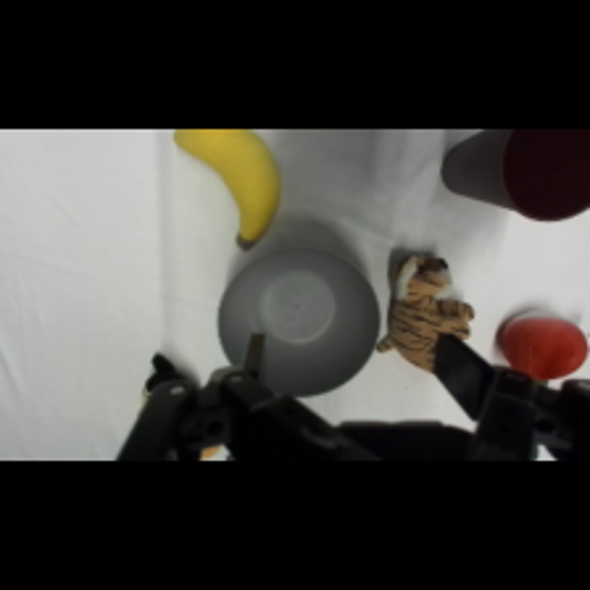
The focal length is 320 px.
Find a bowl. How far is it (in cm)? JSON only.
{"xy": [298, 320], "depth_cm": 40.2}
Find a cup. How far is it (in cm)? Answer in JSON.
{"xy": [520, 169], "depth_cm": 31.8}
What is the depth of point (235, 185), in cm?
32.6
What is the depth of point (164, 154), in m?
0.348
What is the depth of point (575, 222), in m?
0.378
